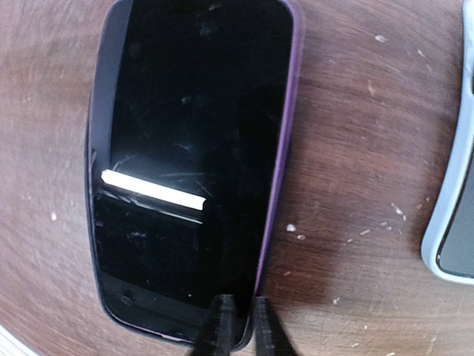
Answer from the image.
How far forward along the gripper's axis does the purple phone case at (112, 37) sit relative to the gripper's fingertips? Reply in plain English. 1.1 inches ahead.
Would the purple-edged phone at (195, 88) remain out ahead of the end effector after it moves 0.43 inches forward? Yes.
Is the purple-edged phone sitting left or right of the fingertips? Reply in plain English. That's left.
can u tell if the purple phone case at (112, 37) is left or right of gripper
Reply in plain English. Left, that's it.
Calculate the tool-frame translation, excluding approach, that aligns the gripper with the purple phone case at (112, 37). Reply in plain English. The gripper should go 2.0 inches left and 4.1 inches up.
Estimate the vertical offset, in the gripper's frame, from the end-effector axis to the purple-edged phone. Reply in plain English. Target offset 3.2 inches up.
